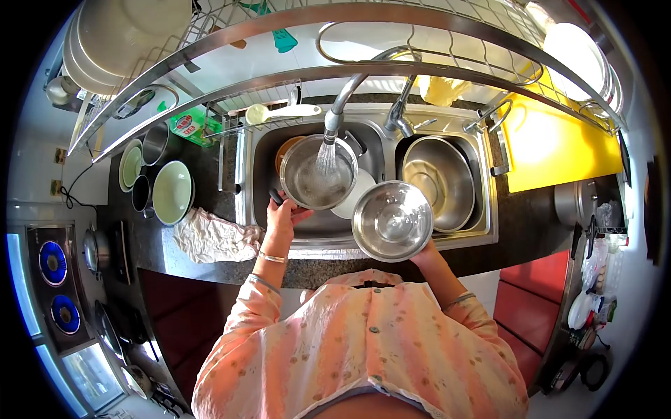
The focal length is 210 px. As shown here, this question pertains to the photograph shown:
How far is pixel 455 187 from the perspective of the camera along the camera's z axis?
665mm

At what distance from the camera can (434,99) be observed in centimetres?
48.2

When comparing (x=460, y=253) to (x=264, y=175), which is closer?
(x=460, y=253)

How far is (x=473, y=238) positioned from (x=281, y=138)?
2.372 feet

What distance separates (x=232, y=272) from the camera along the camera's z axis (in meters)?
0.609

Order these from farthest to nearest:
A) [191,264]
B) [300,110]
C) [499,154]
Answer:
1. [191,264]
2. [499,154]
3. [300,110]

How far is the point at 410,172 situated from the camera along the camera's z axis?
690mm

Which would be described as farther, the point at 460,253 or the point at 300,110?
the point at 460,253

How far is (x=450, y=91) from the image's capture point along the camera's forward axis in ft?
1.437

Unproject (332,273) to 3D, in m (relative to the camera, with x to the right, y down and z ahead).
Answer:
(-0.008, 0.174, 0.580)

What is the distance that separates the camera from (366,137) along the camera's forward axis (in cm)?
71.3

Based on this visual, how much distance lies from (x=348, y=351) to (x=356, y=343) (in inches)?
0.80

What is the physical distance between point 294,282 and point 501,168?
75.5 cm

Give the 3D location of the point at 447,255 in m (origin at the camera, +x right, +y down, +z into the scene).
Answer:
(0.335, 0.133, 0.569)

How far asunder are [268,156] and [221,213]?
0.804 ft

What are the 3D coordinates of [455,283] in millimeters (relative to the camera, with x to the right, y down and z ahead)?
(257, 156, 391)

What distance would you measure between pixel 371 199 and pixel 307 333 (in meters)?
0.335

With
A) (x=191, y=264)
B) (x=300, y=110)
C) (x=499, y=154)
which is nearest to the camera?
(x=300, y=110)

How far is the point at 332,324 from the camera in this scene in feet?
0.833

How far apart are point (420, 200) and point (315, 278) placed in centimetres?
35.3

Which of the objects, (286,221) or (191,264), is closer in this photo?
(286,221)

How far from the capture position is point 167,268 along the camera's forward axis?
65.7 centimetres

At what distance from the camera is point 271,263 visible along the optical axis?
403 mm
